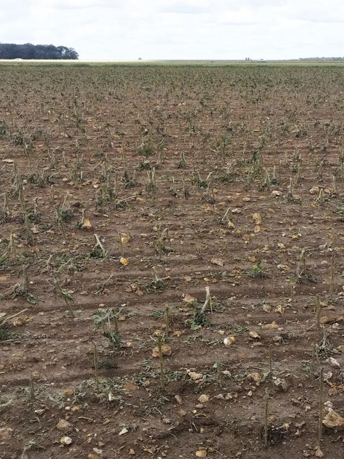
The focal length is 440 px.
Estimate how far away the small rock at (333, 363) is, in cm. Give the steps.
Endpoints: (328, 358), (339, 369)
True size: about 12.8 cm
Size in the image = sqrt((339 - 328)^2 + (369 - 358)^2) = 16 px
Distance from the camera = focal length * true size / size in the image = 440 * 12.8 / 16 = 352.0 cm
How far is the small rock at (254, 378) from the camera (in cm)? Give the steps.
Endpoints: (248, 374), (260, 384)
True size: about 12.4 cm
Size in the image = sqrt((260 - 248)^2 + (384 - 374)^2) = 16 px
Distance from the camera = focal length * true size / size in the image = 440 * 12.4 / 16 = 341.0 cm
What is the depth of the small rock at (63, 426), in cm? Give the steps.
Endpoints: (57, 423), (69, 428)
True size: about 9.1 cm
Size in the image = sqrt((69 - 57)^2 + (428 - 423)^2) = 13 px
Distance from the camera = focal length * true size / size in the image = 440 * 9.1 / 13 = 308.0 cm
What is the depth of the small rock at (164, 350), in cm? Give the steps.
Endpoints: (151, 352), (171, 349)
True size: about 16.9 cm
Size in the image = sqrt((171 - 151)^2 + (352 - 349)^2) = 20 px
Distance from the camera = focal length * true size / size in the image = 440 * 16.9 / 20 = 371.8 cm
